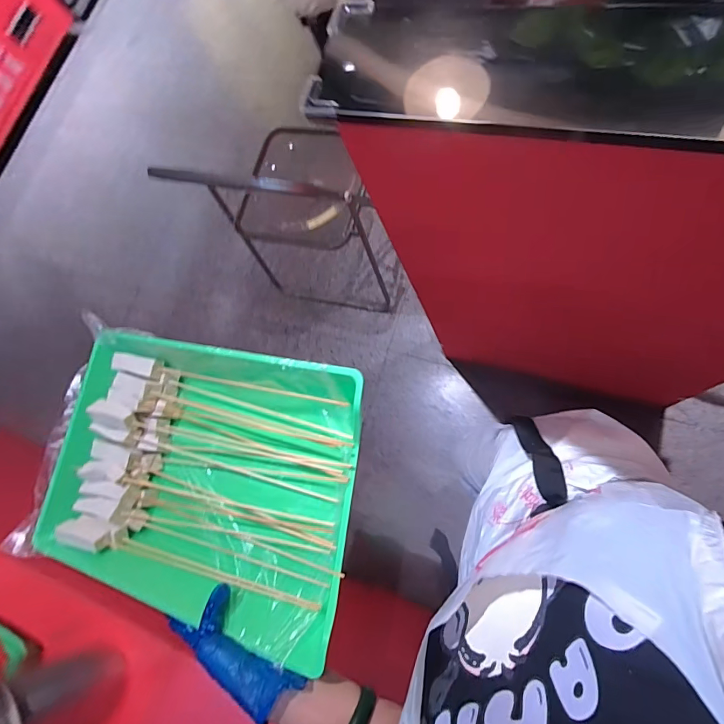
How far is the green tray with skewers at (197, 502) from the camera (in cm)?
45.0
